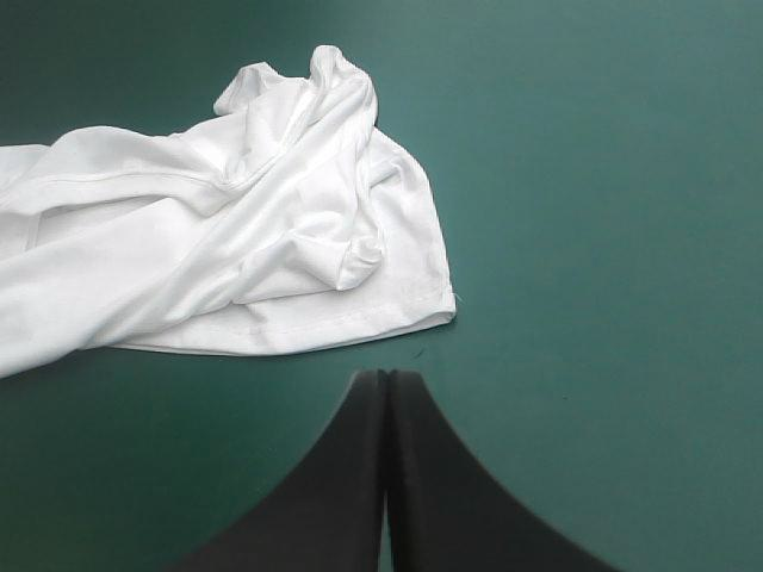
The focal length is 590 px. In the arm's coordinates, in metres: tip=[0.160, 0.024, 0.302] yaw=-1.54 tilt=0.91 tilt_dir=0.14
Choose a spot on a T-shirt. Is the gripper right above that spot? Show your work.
T-shirt: pixel (239, 252)
Where the gripper would land: (433, 535)
Error right in the image: about -0.125 m
Error up in the image: about 0.170 m
Image right, in the arm's axes = (cos(yaw), sin(yaw)) = (cos(-1.54), sin(-1.54)) = (0.031, -1.000)
Image up, in the arm's axes = (-sin(yaw), cos(yaw)) = (1.000, 0.031)
Move = error right * image right + error up * image up = -0.125 * (0.031, -1.000) + 0.170 * (1.000, 0.031) = (0.166, 0.130) m
New position = tip + move = (0.160, 0.024) + (0.166, 0.130) = (0.326, 0.154) m
Length of the move = sqrt(0.166^2 + 0.130^2) = 0.211 m
Lined up (within 0.02 m)? 0.211 >= 0.02, so no
